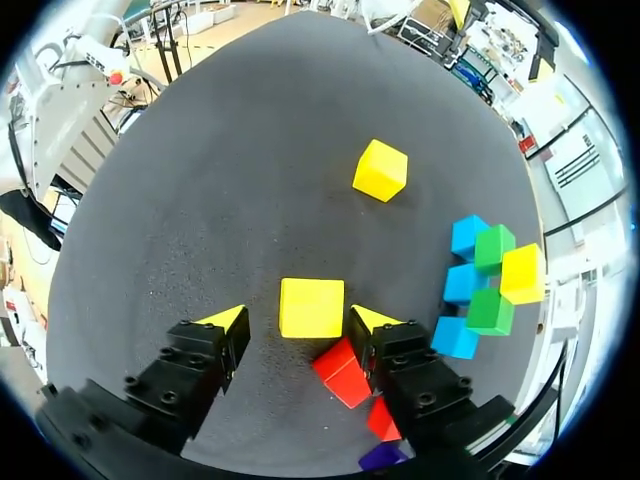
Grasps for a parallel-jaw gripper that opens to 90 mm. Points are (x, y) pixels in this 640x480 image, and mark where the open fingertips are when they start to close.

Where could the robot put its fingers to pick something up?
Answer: [[259, 304], [347, 306]]

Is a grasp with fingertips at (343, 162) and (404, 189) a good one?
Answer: Yes

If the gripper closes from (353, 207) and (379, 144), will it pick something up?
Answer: Yes

